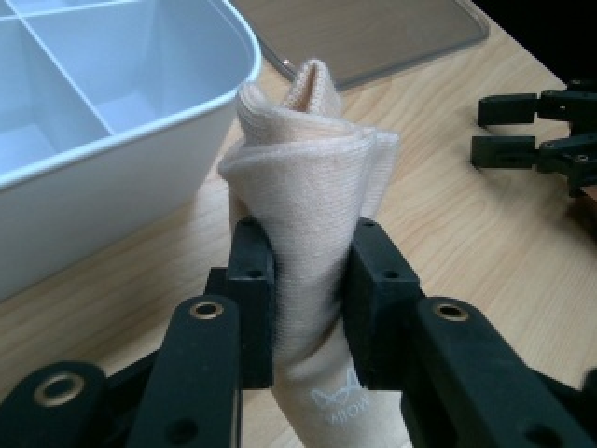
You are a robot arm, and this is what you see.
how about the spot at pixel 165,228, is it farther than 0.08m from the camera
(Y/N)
Y
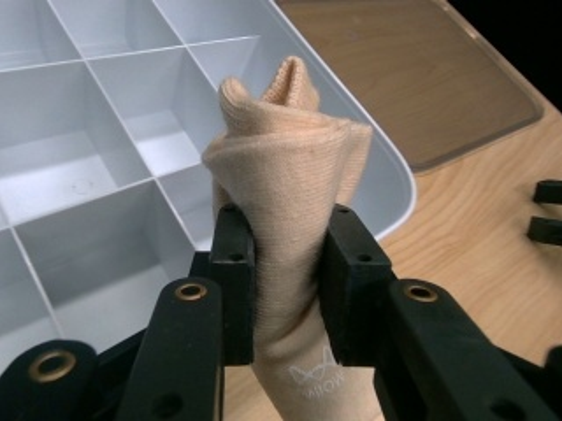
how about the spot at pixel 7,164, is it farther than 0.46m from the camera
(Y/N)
N
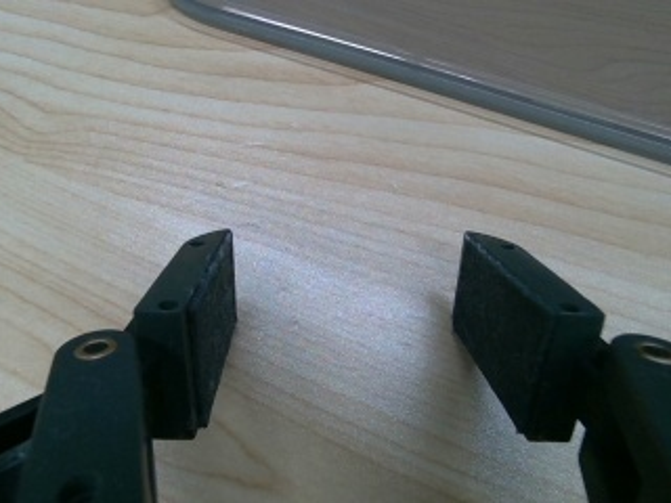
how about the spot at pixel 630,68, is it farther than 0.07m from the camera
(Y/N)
Y
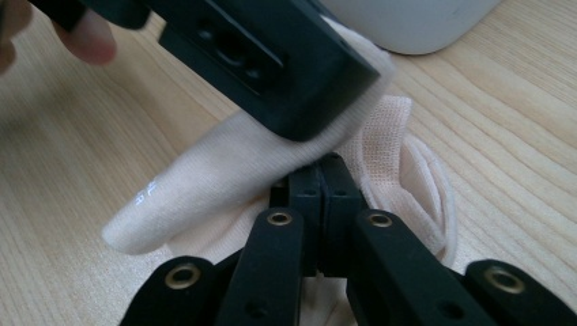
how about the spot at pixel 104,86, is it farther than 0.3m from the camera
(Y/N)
N
